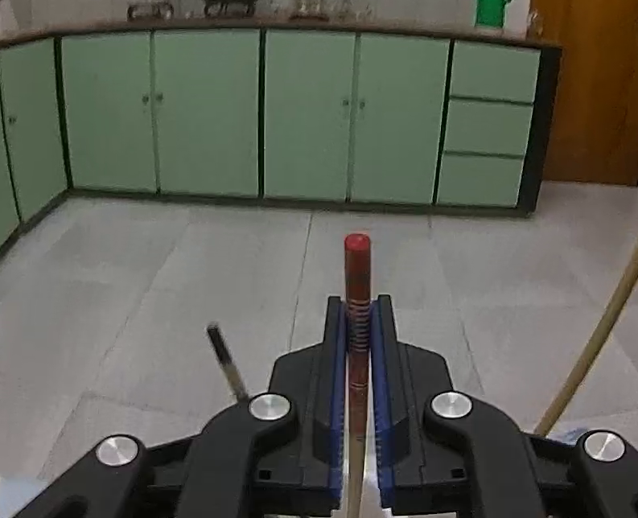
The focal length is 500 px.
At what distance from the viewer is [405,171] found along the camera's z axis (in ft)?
6.60

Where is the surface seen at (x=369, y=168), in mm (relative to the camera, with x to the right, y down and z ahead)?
(210, -374, 2018)

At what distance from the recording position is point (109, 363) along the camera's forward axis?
1238 mm

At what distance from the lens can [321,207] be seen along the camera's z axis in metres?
2.15

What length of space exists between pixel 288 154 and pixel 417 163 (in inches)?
21.30

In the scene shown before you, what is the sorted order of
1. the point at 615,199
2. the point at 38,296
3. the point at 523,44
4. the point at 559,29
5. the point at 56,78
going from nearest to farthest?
the point at 38,296 → the point at 523,44 → the point at 56,78 → the point at 559,29 → the point at 615,199

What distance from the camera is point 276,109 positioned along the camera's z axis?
6.284 ft

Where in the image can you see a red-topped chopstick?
(354, 279)

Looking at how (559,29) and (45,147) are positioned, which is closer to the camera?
(45,147)

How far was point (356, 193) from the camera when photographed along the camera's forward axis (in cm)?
208.0

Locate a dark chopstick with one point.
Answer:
(228, 368)

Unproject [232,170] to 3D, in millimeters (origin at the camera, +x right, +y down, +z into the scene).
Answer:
(-371, -369, 2066)

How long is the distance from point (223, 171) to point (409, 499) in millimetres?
2083

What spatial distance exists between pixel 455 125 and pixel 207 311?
121.0 cm

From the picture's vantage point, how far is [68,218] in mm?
1971

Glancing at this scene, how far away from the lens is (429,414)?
78 millimetres

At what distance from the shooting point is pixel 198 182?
2102mm

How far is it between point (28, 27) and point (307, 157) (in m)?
1.85
